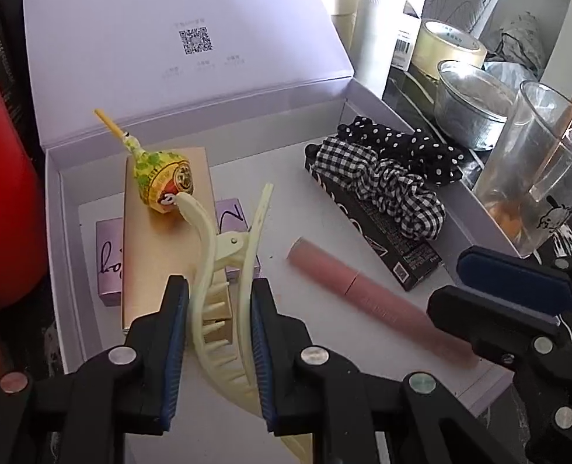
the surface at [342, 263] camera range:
209 millimeters
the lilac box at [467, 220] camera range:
199 millimeters
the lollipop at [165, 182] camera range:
140 millimeters
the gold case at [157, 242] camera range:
147 millimeters
